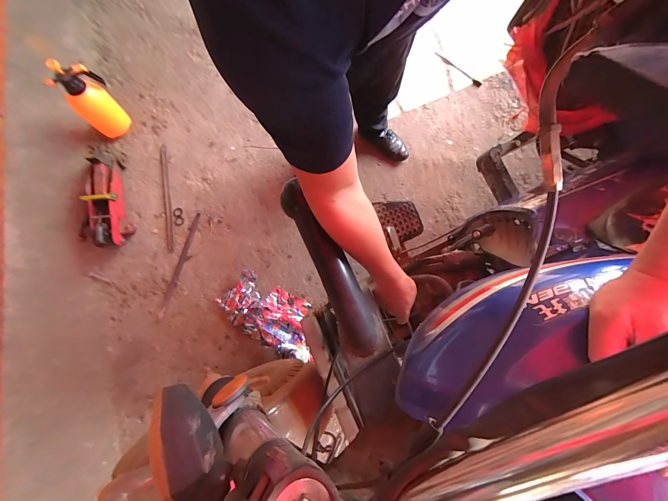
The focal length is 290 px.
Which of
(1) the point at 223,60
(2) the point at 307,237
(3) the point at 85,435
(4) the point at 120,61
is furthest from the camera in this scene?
(4) the point at 120,61

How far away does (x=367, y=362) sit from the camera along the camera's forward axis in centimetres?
46.1

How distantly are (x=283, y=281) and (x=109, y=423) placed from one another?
3.035 ft

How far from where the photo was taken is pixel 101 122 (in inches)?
49.10

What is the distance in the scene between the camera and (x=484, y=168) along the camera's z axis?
1.07 metres

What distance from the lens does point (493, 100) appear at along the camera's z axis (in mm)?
1458

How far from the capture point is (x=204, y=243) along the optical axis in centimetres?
123.4

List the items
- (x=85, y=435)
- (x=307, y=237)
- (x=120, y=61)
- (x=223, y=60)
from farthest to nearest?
(x=120, y=61) > (x=85, y=435) > (x=307, y=237) > (x=223, y=60)

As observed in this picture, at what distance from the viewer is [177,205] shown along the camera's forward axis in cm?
123.9

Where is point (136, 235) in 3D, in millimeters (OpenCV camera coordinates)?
(-817, -61, 1185)

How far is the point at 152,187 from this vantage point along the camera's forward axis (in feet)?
4.09

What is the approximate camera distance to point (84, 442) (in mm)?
1096

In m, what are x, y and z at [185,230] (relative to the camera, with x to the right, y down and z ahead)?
(-0.637, -0.087, 1.228)

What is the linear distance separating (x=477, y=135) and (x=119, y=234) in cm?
164.8

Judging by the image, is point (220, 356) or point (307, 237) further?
point (220, 356)

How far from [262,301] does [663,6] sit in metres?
1.14

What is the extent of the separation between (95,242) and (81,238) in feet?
0.26

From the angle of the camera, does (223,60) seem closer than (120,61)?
Yes

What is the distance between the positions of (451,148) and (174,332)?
58.20 inches

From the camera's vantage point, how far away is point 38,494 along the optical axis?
971mm

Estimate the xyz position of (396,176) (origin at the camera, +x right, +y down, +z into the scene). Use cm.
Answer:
(28.9, -34.4, 133.3)

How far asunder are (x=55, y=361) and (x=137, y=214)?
0.59 meters

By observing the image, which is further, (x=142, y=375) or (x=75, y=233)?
(x=142, y=375)
